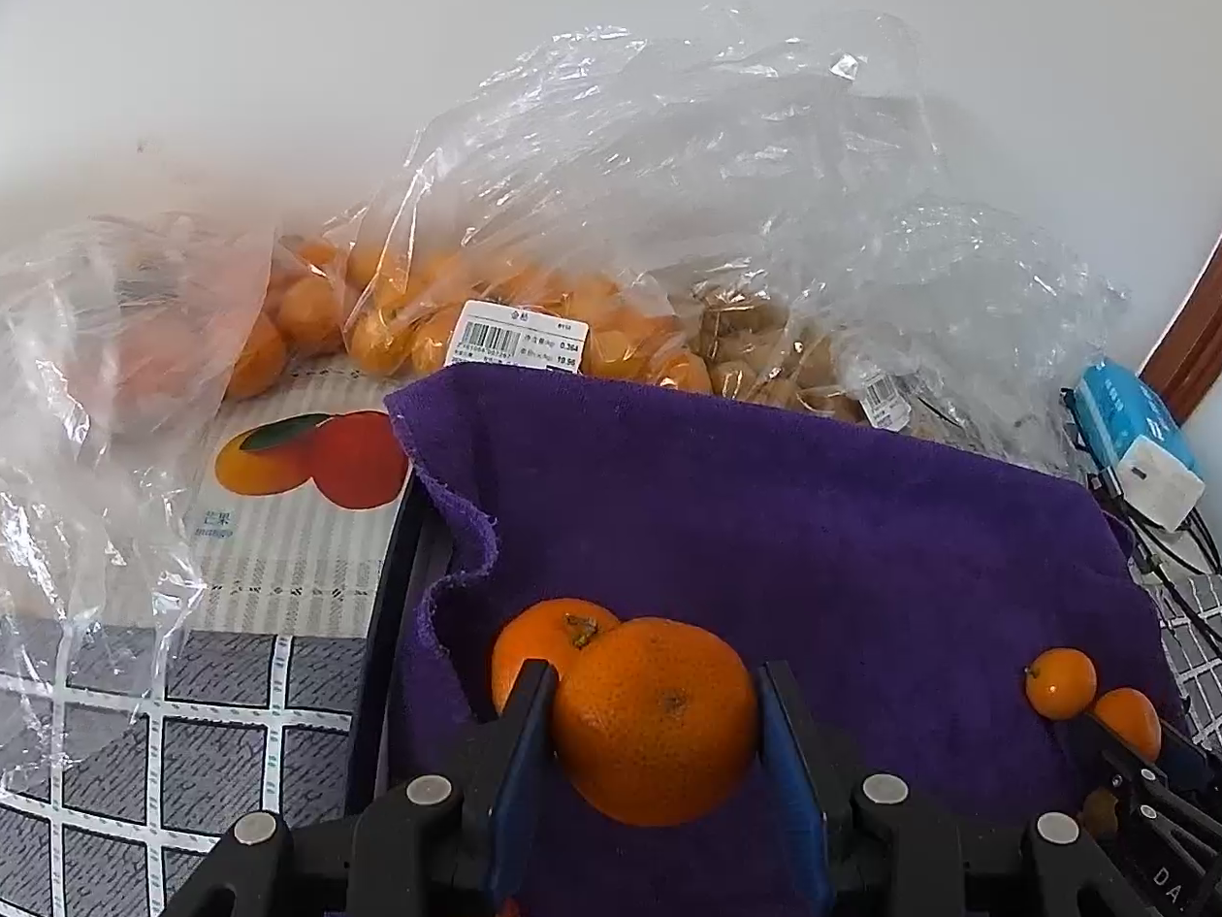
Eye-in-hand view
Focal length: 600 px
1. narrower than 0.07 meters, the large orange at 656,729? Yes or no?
yes
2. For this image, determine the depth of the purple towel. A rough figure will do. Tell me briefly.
About 0.24 meters.
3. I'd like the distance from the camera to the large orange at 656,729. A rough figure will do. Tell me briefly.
Somewhere near 0.10 meters.
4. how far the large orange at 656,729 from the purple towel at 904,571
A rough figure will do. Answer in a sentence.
It's about 0.18 meters.
